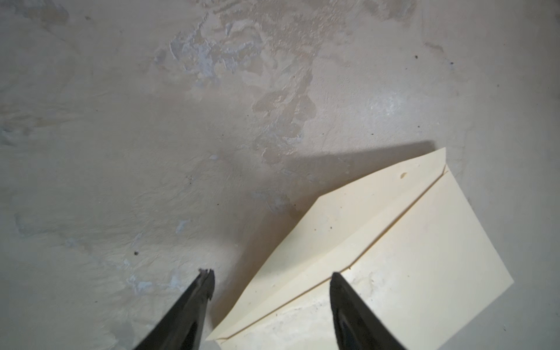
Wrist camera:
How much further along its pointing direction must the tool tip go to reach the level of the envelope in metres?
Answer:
0.056 metres
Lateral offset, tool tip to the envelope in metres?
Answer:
right by 0.098 metres
